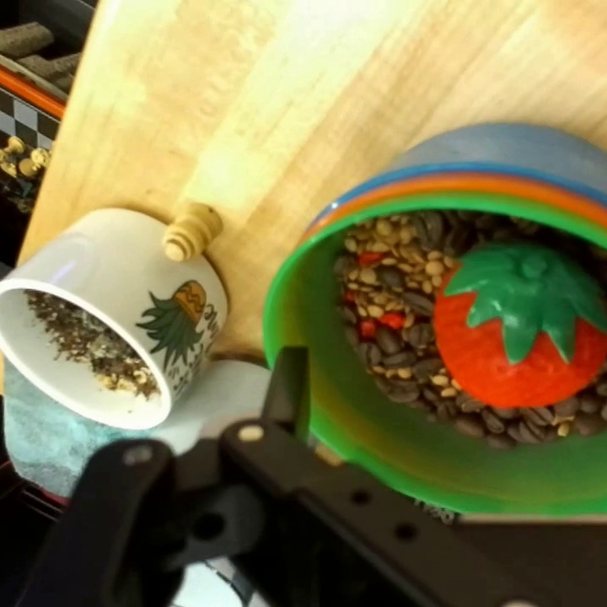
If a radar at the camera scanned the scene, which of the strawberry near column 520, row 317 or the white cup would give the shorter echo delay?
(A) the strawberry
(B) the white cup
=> A
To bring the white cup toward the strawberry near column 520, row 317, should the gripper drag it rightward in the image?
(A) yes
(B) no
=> A
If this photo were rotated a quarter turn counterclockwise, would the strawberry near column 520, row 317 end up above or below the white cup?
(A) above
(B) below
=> A
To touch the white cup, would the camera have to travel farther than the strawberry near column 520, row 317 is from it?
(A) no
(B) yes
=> B
